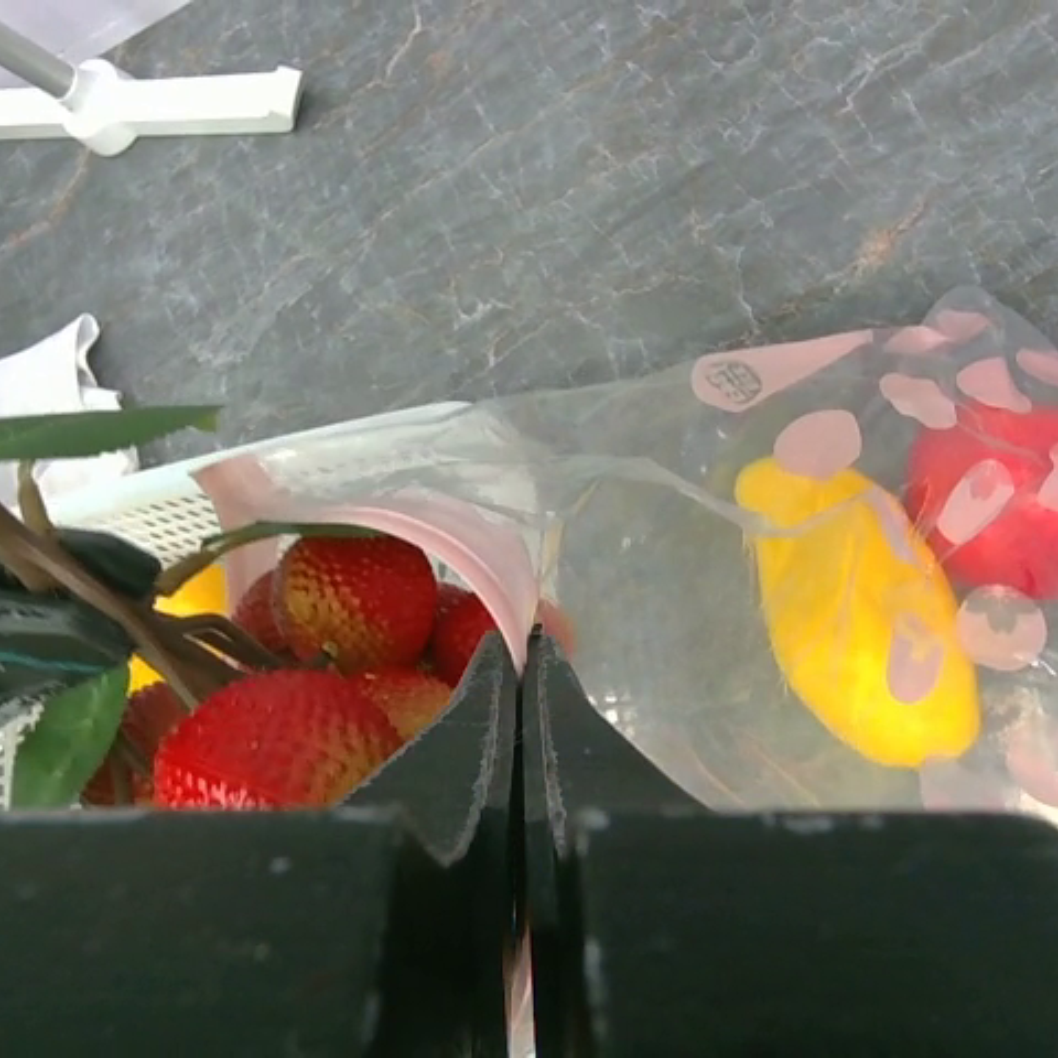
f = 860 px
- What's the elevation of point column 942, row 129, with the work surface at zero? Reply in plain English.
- It's 0.0 cm up.
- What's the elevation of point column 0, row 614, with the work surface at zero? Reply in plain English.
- Its height is 31.4 cm.
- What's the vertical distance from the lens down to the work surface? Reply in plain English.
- The camera is at 40.0 cm.
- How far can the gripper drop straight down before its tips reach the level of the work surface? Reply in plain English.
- The drop is 26.3 cm.
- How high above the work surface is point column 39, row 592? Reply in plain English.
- It's 30.9 cm up.
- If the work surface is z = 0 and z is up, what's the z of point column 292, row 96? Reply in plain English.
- Its height is 2.2 cm.
